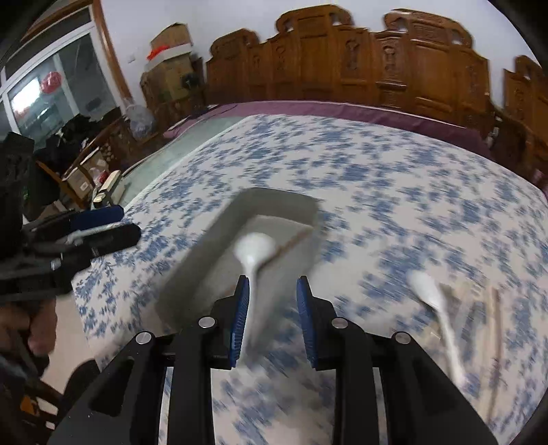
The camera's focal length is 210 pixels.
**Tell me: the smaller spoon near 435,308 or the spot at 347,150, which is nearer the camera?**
smaller spoon near 435,308

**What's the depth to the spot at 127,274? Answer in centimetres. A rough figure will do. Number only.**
31

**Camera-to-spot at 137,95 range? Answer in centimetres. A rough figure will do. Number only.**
142

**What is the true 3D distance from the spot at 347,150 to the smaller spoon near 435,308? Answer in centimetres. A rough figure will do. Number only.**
36

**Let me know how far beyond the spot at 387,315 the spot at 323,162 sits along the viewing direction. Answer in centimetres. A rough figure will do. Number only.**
21

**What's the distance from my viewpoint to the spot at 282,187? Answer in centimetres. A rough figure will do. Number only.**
37

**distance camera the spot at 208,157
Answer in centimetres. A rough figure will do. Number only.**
53

